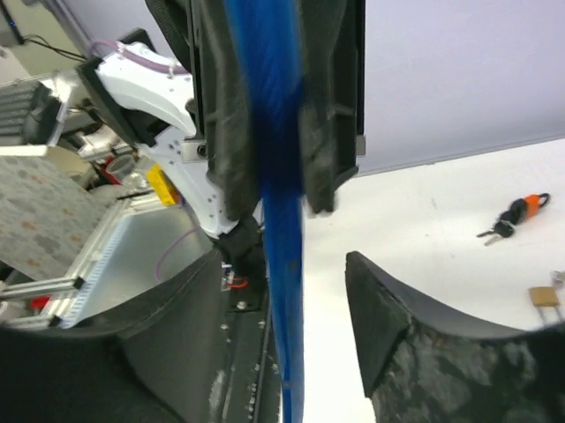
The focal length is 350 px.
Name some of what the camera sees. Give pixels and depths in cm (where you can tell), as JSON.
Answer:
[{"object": "cable", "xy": [278, 176]}, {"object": "small brass padlock", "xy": [545, 296], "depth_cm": 48.4}, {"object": "orange tag", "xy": [531, 204], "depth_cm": 56.9}]

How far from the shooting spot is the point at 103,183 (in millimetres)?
2818

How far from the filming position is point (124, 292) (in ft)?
2.554

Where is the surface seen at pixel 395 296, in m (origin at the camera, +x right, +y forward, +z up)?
(0.029, 0.092, -0.022)

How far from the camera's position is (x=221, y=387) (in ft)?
1.802

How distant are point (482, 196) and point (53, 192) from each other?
7.947 feet

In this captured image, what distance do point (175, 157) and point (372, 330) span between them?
0.452 meters

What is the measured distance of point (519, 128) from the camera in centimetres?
76.2

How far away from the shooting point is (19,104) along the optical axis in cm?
72.5

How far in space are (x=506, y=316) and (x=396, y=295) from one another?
0.505 m

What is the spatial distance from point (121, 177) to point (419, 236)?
0.990 m

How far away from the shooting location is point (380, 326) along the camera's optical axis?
0.088m

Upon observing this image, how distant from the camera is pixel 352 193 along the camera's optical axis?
77.3cm

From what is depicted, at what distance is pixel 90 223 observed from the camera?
2390 millimetres

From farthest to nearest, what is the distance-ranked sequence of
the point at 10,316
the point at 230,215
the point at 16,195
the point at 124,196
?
the point at 16,195 > the point at 124,196 > the point at 10,316 > the point at 230,215

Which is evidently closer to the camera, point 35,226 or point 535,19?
point 535,19

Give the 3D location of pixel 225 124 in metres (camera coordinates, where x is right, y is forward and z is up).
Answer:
(-0.012, 0.069, 0.018)
